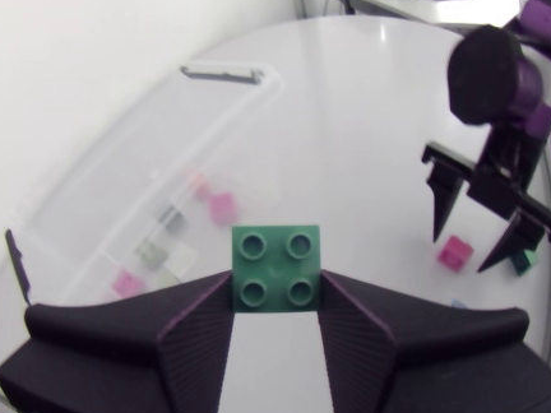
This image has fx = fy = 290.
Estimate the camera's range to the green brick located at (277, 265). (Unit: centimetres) The z-distance from the camera to the green brick located at (277, 265) is 9.4 centimetres.
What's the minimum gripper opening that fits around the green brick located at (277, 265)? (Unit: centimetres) In reality, the green brick located at (277, 265) is 2.9 centimetres wide.
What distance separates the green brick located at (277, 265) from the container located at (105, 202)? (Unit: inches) A string stretched from the green brick located at (277, 265) to the container located at (105, 202) would measure 11.7 inches.
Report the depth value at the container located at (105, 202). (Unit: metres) The camera is separated from the container located at (105, 202) by 0.307 metres.
